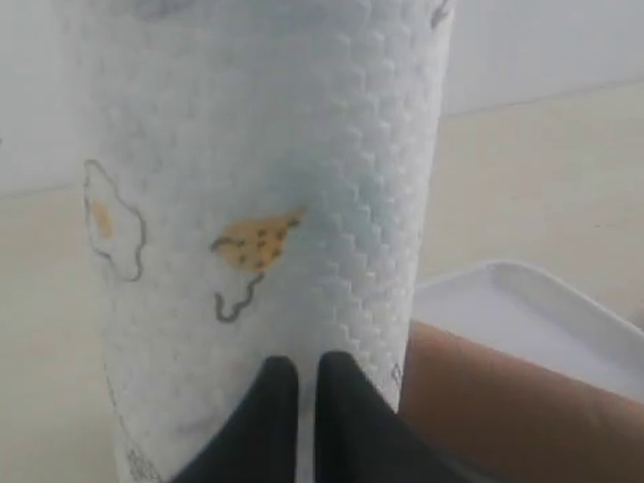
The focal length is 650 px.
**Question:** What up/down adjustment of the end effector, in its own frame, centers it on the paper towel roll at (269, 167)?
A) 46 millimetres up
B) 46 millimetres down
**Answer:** A

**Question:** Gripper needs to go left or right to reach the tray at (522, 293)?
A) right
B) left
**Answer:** A

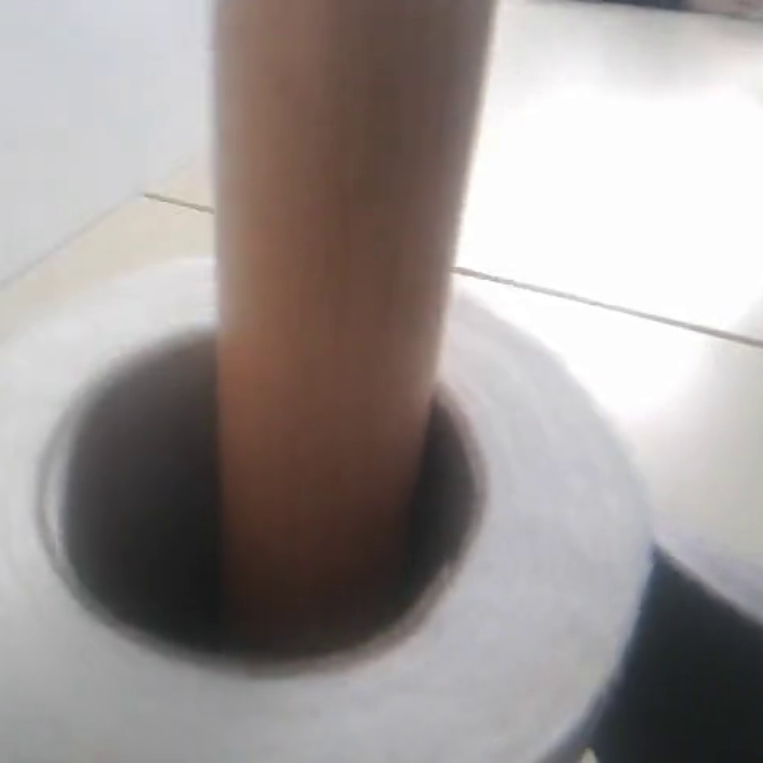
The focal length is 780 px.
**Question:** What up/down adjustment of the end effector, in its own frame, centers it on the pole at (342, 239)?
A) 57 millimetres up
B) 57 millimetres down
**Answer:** A

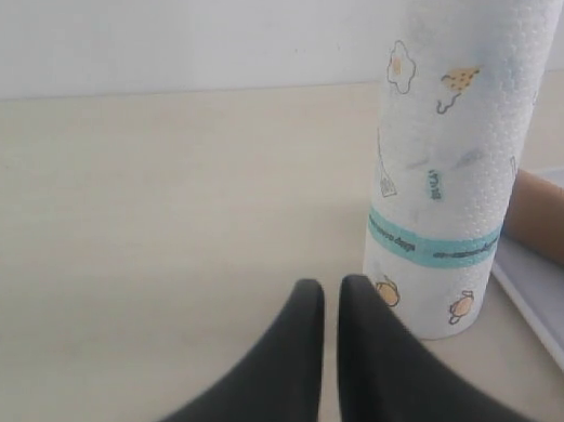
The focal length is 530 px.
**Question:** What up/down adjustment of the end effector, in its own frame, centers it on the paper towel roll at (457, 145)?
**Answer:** 3 millimetres up

